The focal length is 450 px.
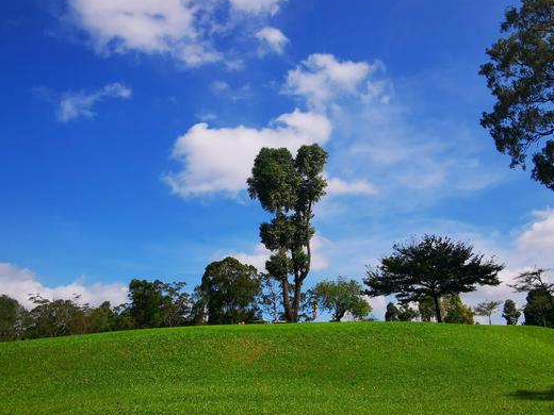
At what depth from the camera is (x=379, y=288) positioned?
5288 centimetres

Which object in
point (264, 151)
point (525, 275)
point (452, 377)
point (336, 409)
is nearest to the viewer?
point (336, 409)

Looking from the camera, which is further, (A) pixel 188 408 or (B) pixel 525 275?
(B) pixel 525 275

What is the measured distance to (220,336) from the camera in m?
29.4

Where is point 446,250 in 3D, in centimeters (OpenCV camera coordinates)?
(1917, 484, 5023)

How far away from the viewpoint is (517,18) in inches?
1049

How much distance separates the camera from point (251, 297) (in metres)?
66.4

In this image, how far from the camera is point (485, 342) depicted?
95.0 feet

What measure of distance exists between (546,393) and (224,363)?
15.4 meters

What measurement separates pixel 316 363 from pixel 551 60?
22339mm

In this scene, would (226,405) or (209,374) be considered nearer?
(226,405)

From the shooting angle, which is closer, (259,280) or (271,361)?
(271,361)

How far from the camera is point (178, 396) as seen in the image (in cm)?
1873

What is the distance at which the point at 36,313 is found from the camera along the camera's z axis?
77.7m

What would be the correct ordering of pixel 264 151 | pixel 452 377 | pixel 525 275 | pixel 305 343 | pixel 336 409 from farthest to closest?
pixel 525 275
pixel 264 151
pixel 305 343
pixel 452 377
pixel 336 409

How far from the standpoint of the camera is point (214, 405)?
659 inches

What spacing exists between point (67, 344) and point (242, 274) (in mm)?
39661

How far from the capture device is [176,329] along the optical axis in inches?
1303

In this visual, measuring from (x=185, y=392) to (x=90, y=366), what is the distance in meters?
8.08

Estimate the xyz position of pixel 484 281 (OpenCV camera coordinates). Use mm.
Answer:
(23036, 8206, 49552)

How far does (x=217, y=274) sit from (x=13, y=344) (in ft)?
126

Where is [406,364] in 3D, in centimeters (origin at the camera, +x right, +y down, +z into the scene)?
(699, 845, 2431)

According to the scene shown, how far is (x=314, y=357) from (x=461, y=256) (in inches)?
1182
